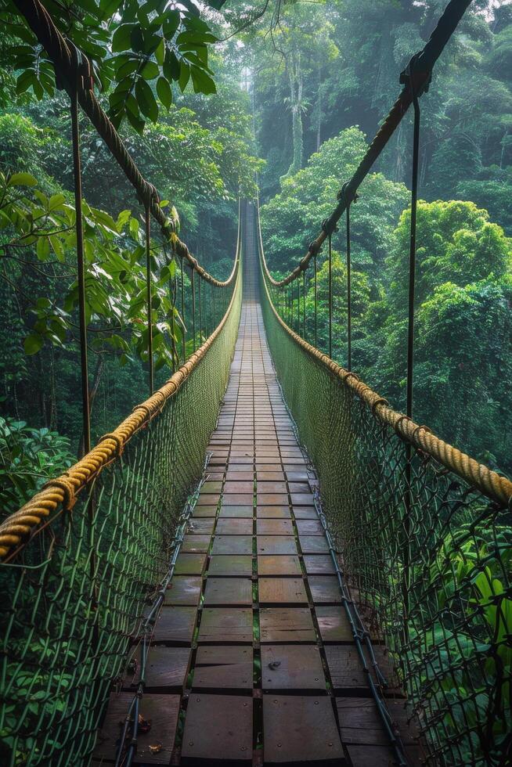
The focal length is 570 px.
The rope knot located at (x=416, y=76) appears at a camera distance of 204.9 cm.
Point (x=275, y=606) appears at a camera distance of 241.5 cm.
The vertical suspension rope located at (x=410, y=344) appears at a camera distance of 192.4 cm.
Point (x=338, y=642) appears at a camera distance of 219.4 cm.
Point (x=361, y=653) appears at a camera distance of 211.5 cm.
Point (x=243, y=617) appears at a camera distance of 235.1 cm.
